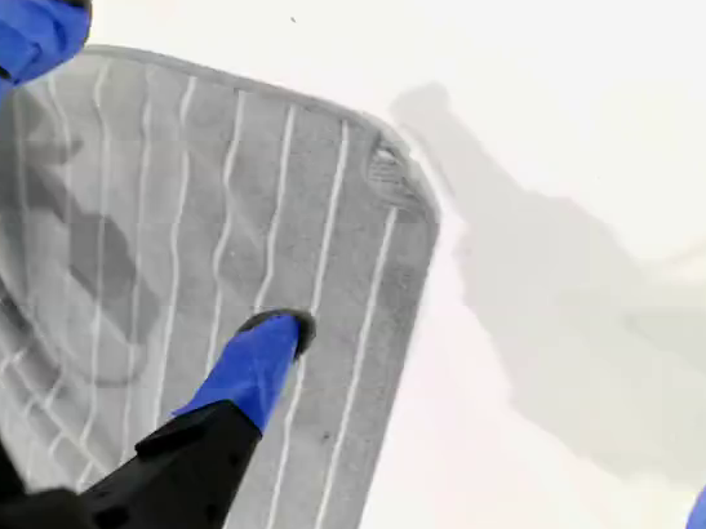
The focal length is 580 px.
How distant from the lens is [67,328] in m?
0.32

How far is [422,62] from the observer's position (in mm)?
200

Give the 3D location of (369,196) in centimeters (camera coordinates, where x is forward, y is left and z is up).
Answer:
(21.9, -0.6, 2.6)

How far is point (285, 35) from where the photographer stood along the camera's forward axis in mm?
220

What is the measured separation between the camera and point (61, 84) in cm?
28.6

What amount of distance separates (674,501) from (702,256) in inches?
3.13

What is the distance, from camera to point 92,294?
0.31 m

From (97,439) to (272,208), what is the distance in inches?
7.14

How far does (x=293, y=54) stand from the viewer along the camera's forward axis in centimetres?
22.0

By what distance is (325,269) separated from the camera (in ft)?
0.76

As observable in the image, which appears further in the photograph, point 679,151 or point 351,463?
point 351,463

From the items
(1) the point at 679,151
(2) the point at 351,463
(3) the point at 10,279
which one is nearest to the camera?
(1) the point at 679,151

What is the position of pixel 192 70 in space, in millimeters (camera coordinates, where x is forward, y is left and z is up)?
(242, 67, 81)

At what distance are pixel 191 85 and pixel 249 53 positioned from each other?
0.03m

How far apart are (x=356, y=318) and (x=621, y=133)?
0.11 meters

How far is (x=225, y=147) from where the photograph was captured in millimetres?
243

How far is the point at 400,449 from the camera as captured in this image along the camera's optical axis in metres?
0.23

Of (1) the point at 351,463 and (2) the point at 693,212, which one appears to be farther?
(1) the point at 351,463

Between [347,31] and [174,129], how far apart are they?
0.302 feet

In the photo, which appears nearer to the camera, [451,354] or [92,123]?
[451,354]

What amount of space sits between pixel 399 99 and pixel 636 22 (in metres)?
0.07

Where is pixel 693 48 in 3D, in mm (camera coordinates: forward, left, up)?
(166, -95, 61)

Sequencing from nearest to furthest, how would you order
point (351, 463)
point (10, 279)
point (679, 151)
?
point (679, 151)
point (351, 463)
point (10, 279)
